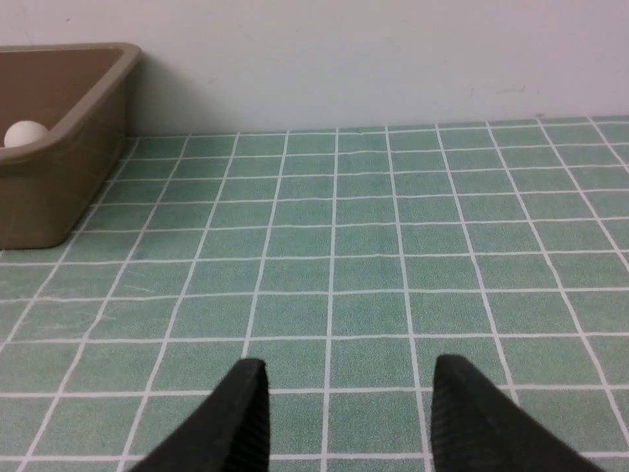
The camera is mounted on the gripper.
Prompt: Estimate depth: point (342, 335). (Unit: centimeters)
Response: The depth is 34.3 centimeters.

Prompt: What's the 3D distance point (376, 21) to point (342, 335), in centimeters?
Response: Looks like 31.2 centimeters.

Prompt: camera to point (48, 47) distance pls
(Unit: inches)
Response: Around 21.1 inches.

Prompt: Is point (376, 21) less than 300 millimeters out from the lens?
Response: no

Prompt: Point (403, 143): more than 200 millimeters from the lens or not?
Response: yes

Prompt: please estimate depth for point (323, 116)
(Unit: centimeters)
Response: Looks like 58.2 centimeters.

